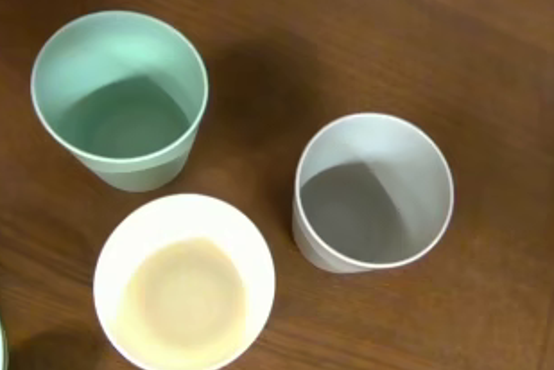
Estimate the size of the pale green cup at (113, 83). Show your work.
Real size: about 8.2 cm
Edges: (55, 34), (190, 147)
Apparent size = sqrt((190 - 55)^2 + (147 - 34)^2) = 176 px
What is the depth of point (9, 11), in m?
0.356
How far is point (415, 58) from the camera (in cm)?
39.9
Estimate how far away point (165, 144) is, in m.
0.345
